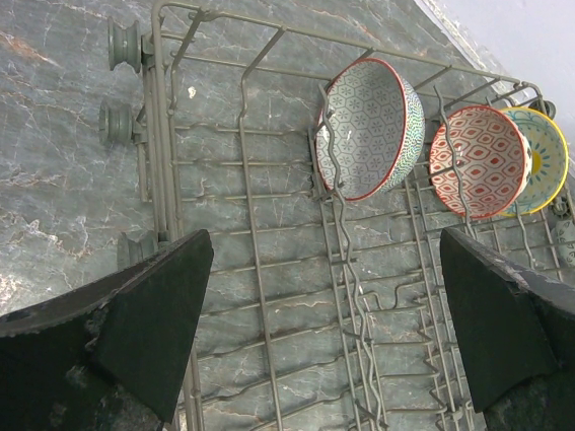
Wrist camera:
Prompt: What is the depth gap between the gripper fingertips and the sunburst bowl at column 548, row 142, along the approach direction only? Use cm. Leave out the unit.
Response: 24.0

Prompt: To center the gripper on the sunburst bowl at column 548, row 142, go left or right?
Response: right

